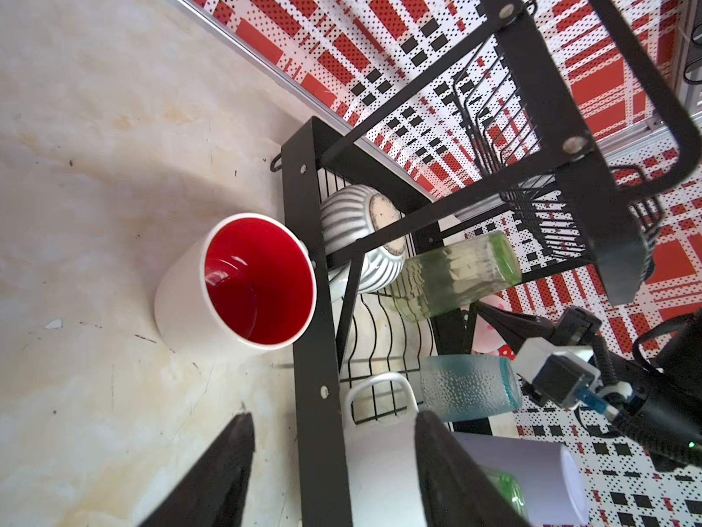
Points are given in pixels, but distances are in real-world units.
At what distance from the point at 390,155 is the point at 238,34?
1.200 ft

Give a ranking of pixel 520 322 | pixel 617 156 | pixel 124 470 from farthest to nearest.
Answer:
pixel 617 156 > pixel 520 322 > pixel 124 470

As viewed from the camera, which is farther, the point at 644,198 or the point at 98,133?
the point at 98,133

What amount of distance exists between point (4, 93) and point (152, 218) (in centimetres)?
10.4

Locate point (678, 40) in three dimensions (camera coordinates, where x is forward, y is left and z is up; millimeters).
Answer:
(487, -505, 324)

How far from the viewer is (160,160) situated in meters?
0.235

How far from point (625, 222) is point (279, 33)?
45.1 cm

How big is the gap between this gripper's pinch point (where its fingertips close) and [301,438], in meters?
0.153

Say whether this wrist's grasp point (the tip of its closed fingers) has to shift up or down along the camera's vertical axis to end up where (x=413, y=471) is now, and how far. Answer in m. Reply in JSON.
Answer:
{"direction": "down", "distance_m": 0.085}

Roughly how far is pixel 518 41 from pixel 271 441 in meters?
0.311

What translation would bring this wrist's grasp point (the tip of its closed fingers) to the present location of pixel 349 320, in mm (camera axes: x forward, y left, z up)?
(131, -5, 9)

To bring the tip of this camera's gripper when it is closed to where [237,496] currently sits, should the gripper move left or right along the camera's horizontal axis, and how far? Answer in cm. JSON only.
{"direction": "left", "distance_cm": 2.6}

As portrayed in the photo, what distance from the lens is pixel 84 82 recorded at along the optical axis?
0.206m

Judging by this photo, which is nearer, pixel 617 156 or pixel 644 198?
pixel 644 198

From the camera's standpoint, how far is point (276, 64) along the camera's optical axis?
439 mm

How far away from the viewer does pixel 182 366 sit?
203 mm

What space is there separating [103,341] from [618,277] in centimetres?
30.1

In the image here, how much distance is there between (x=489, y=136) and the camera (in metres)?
0.646

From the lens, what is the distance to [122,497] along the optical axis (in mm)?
160

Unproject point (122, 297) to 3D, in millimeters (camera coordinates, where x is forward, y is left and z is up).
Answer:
(187, 152, -21)

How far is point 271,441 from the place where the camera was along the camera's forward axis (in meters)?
0.238

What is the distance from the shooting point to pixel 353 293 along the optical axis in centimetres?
22.9

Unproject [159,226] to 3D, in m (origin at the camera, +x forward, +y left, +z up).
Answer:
(0.219, 0.148, 0.026)

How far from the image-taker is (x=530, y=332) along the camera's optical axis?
328mm

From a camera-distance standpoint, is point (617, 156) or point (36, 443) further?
point (617, 156)

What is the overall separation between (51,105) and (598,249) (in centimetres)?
33.3

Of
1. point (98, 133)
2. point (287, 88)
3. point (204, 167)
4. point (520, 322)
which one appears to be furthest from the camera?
point (287, 88)
